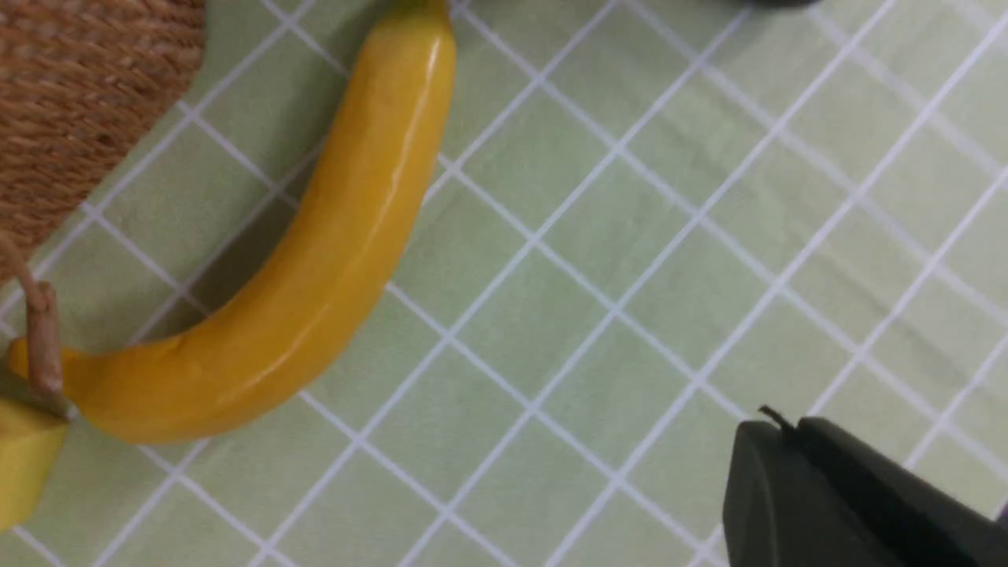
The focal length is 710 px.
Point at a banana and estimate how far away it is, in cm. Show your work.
Pixel: (339, 237)
Endpoints: (119, 438), (452, 90)
Size in the image = sqrt((452 - 119)**2 + (438 - 90)**2) = 482 px
Physical size ~ 14.4 cm
Depth = focal length * physical size / size in the image = 710 * 14.4 / 482 = 21.2 cm
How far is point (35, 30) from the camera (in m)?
0.175
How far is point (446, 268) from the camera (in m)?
0.251
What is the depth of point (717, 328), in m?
0.256
